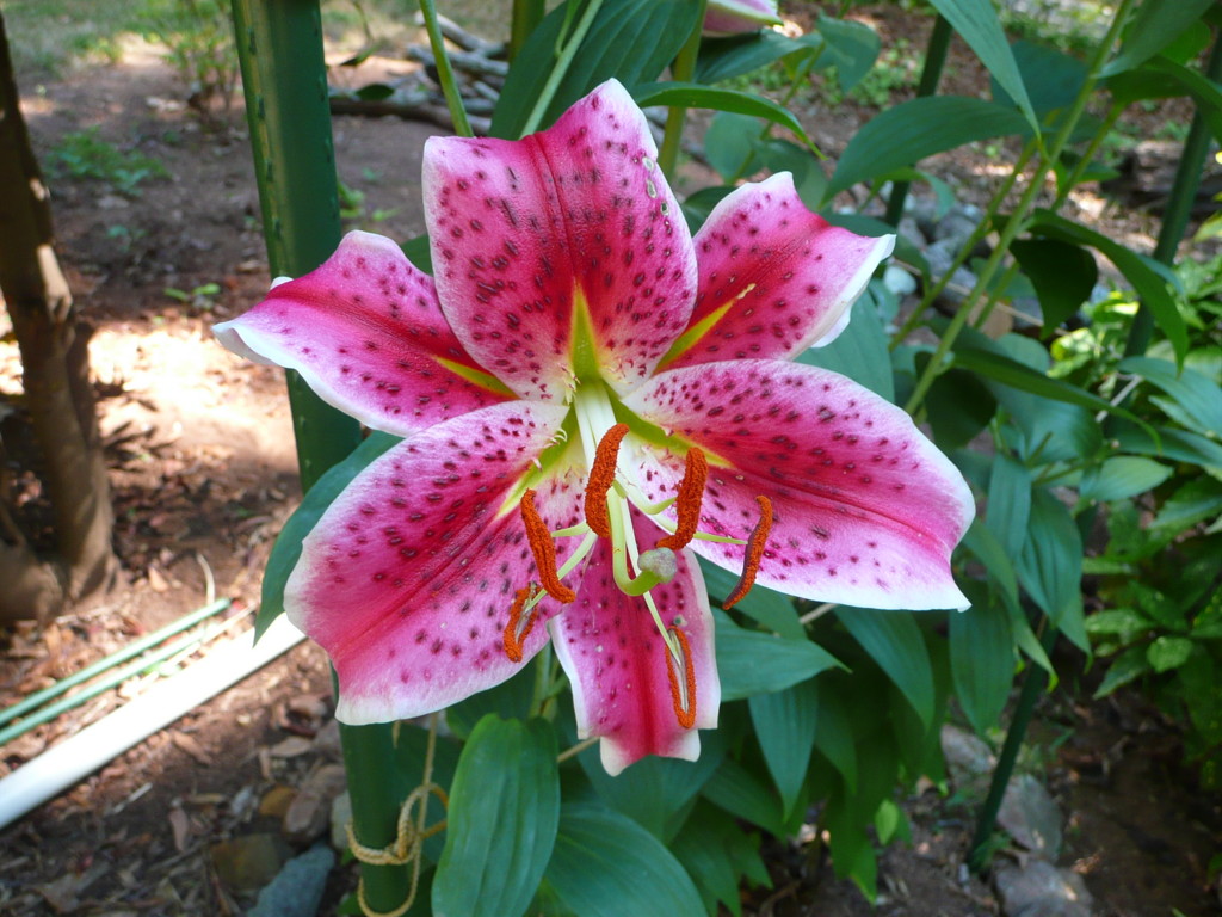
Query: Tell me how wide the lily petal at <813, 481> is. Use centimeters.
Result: 6 centimeters
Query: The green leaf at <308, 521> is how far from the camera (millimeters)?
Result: 388 millimeters
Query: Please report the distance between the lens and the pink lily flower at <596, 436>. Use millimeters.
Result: 384 millimeters
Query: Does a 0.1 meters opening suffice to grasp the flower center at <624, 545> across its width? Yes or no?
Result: yes
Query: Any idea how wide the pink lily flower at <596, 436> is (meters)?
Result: 0.20 meters
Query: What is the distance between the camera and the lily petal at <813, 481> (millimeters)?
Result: 369 millimeters
